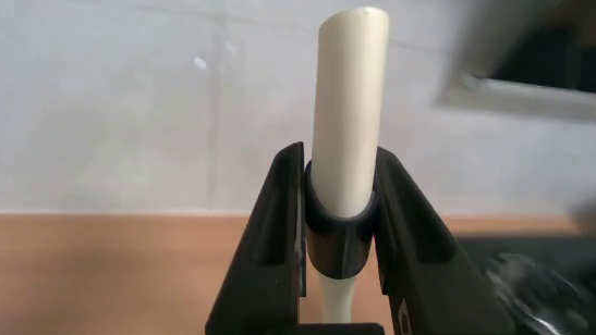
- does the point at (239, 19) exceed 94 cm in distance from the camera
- No.
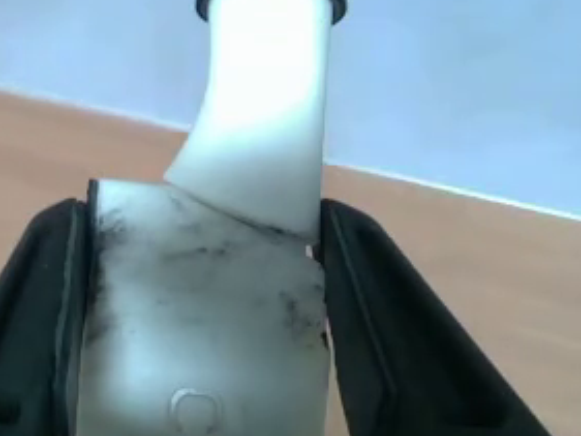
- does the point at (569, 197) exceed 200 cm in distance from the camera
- No.
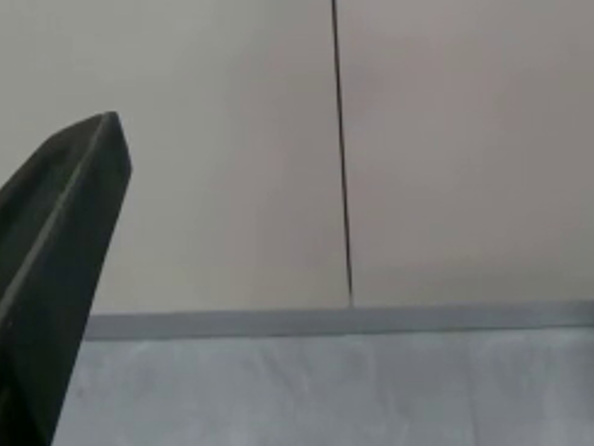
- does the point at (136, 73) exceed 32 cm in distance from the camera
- Yes.
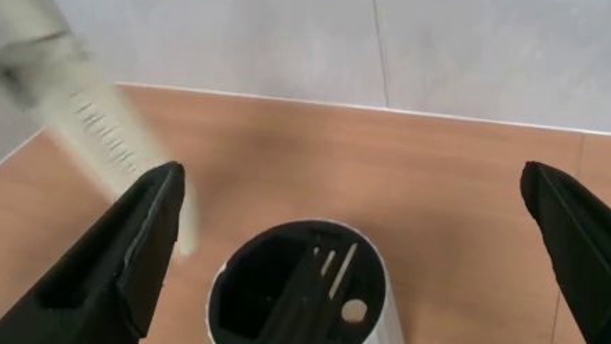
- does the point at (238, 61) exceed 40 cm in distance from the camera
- Yes.
